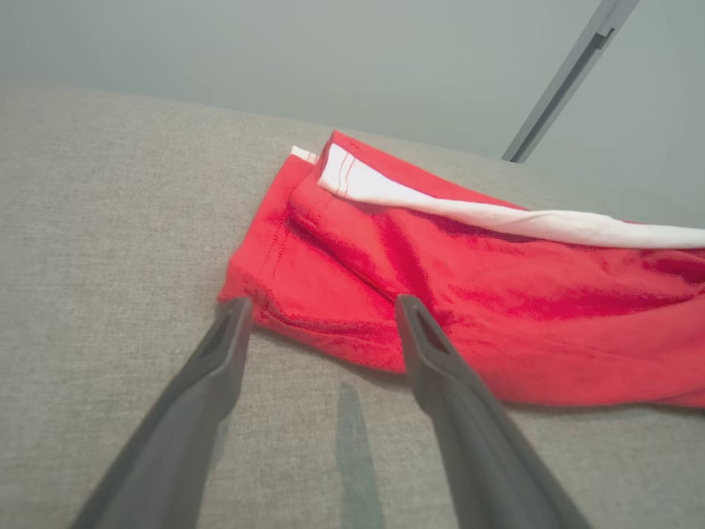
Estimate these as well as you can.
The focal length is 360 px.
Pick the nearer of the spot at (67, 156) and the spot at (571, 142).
The spot at (67, 156)
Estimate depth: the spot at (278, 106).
0.556 metres
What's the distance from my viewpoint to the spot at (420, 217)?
0.209 metres
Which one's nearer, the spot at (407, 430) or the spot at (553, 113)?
The spot at (407, 430)
